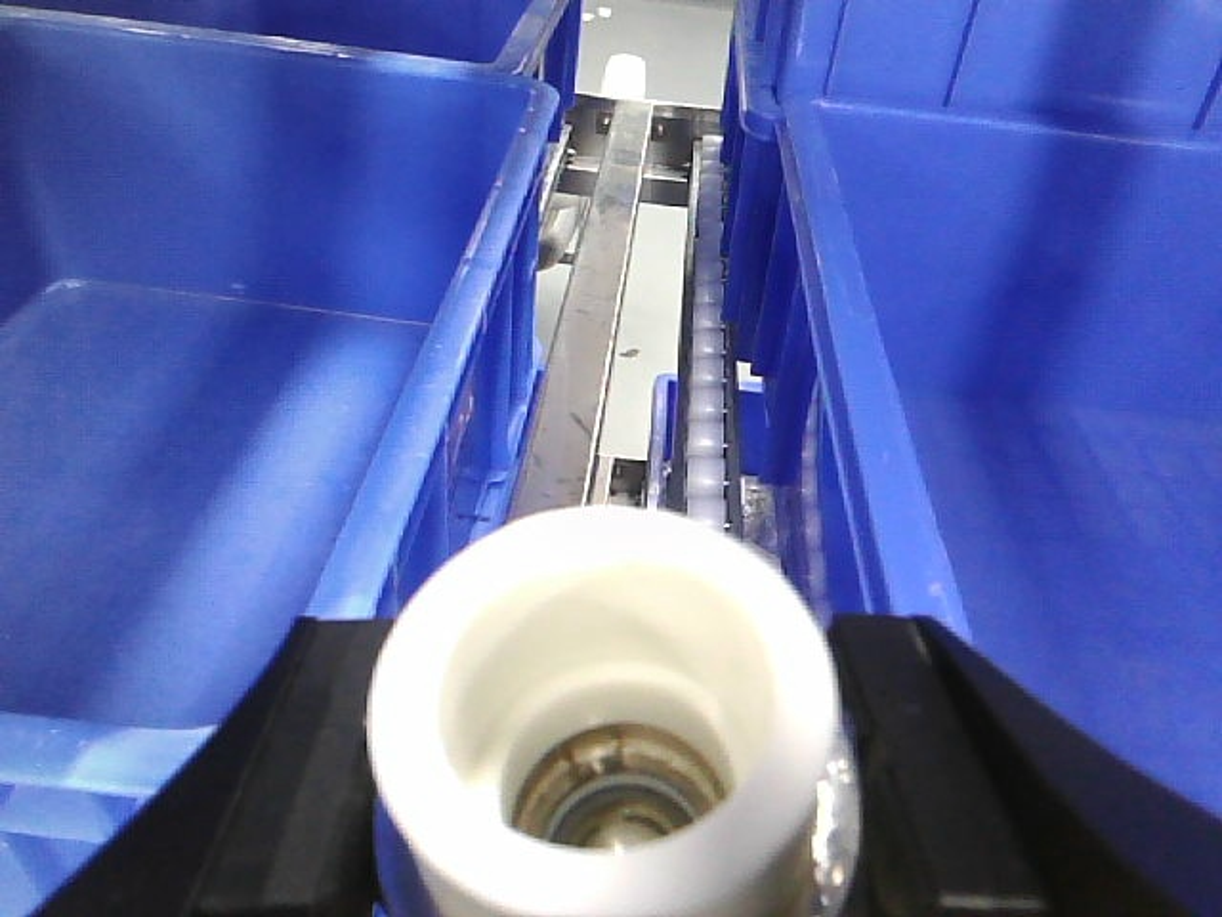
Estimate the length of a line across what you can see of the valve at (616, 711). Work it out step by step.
Real span ≈ 4.3 cm
Edge pixels: (367, 711), (839, 711)
Span in pixels = 839 − 367 = 472 px
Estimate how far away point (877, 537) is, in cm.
25.8
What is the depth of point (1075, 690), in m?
0.433
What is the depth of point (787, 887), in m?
0.082
